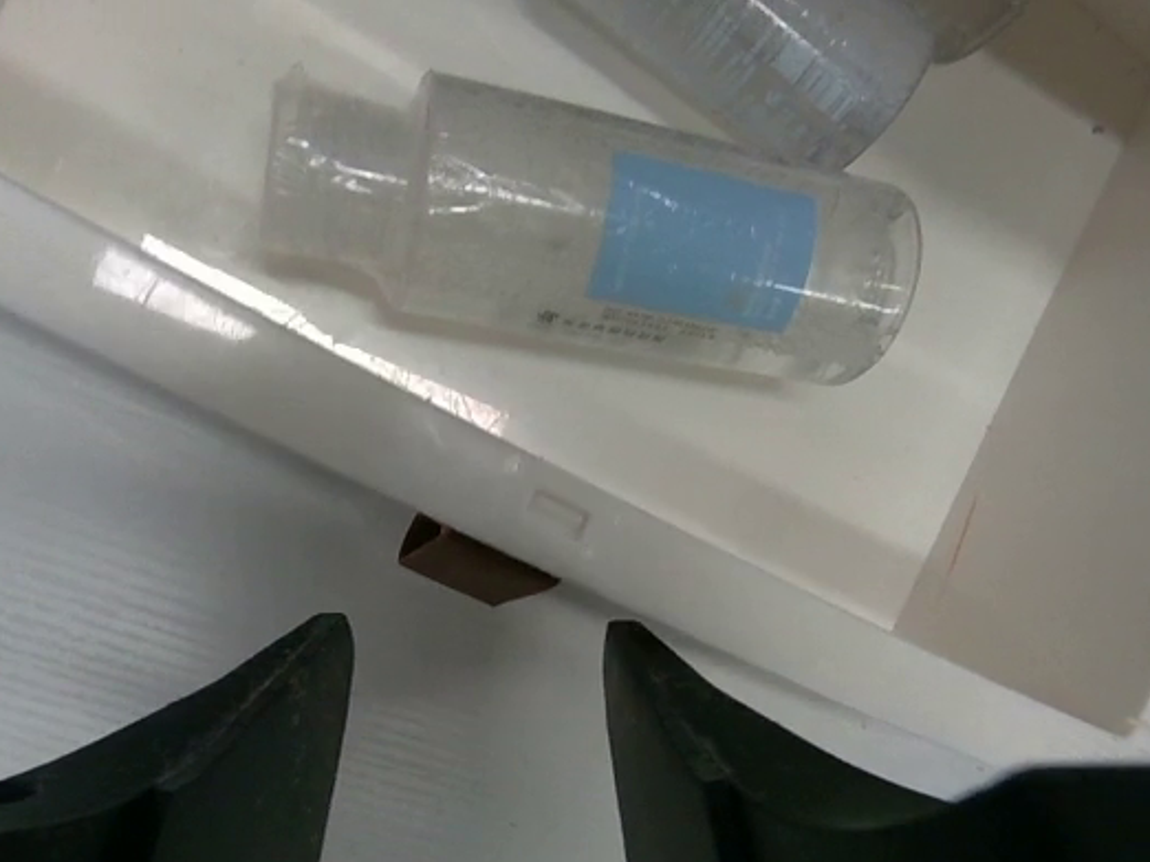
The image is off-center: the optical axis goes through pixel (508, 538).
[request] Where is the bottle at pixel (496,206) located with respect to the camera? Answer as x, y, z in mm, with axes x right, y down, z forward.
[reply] [-2, -56, 146]
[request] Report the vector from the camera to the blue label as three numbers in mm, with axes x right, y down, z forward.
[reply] [33, -51, 150]
